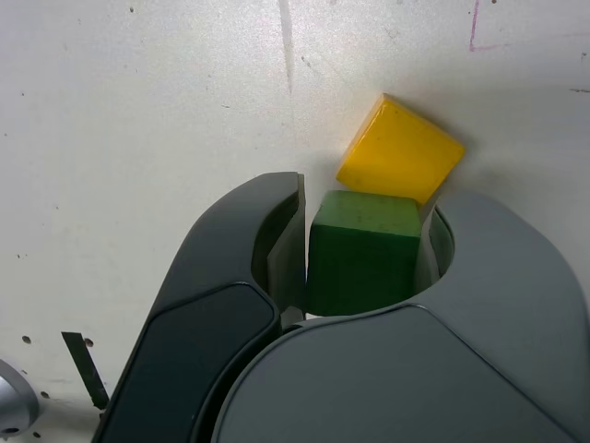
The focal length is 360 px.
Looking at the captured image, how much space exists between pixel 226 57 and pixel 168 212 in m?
0.102

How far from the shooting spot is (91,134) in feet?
0.712

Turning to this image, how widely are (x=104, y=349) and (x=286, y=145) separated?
0.786 ft

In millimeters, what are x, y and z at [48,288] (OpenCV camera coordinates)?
(-194, 53, 284)

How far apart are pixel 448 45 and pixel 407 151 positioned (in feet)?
0.181

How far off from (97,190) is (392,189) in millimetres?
188

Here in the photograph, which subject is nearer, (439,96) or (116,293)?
(439,96)

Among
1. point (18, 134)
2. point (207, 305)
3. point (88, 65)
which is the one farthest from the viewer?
point (18, 134)

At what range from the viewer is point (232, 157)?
0.667ft

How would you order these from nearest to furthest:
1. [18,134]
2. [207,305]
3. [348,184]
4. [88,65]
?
[207,305], [348,184], [88,65], [18,134]

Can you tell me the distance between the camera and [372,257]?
119 mm

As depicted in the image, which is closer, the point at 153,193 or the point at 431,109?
the point at 431,109

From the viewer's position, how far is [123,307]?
0.901 ft

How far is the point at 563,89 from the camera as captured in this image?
156 millimetres

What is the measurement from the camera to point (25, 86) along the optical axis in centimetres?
21.3

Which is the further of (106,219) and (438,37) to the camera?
(106,219)

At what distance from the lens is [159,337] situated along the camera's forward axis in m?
0.068

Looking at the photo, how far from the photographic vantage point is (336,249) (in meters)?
0.122

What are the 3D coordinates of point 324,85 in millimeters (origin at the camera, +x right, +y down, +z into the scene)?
(16, -67, 176)

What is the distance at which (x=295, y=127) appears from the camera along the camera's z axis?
0.188 m

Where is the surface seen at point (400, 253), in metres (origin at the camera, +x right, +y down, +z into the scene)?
(0.035, 0.010, 0.117)

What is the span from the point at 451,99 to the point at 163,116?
151mm

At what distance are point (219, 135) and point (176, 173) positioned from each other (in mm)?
38
